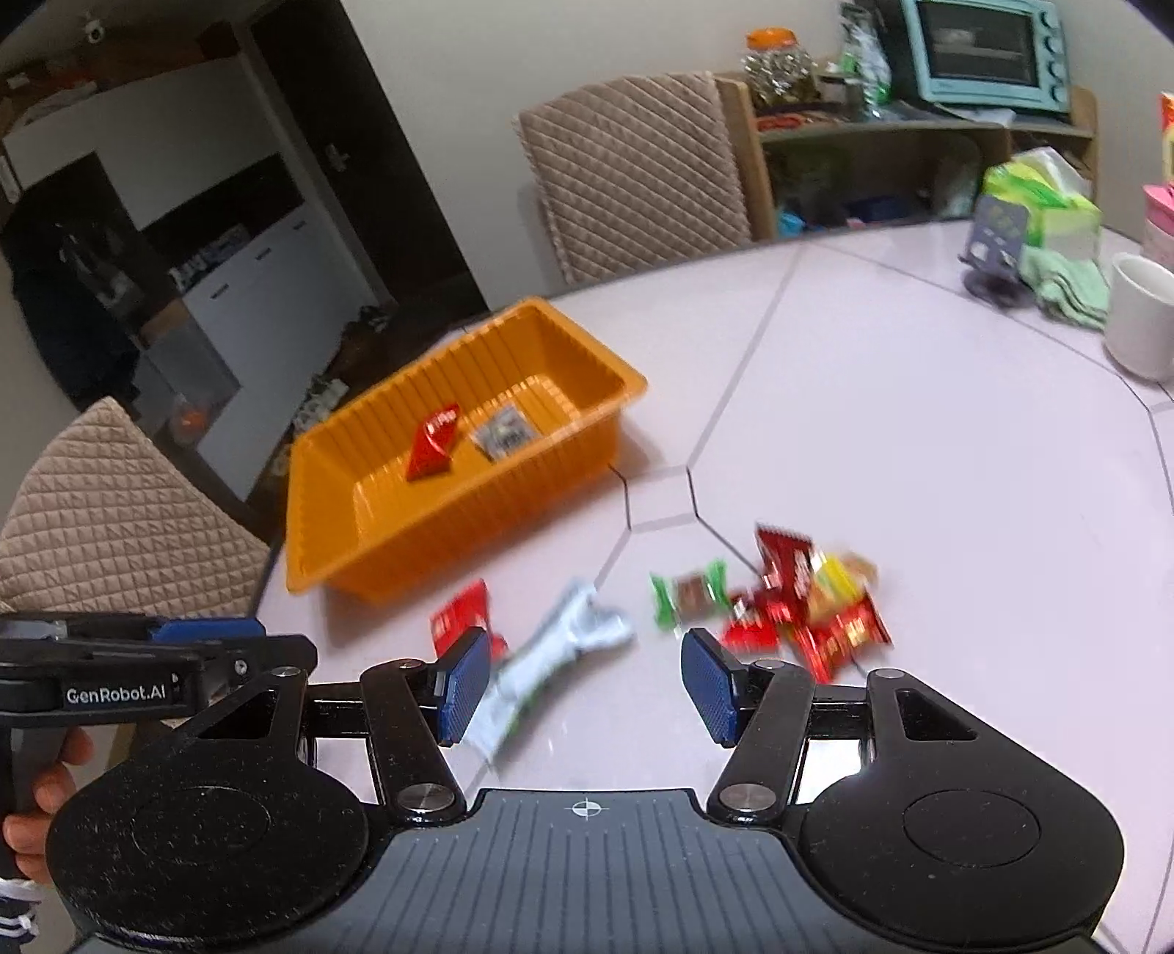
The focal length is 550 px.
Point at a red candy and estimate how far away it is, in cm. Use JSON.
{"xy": [430, 459], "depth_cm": 44.7}
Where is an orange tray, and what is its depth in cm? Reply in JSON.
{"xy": [352, 465], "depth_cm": 48.9}
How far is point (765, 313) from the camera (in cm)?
47.9
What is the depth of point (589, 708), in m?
0.283
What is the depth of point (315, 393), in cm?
240.5
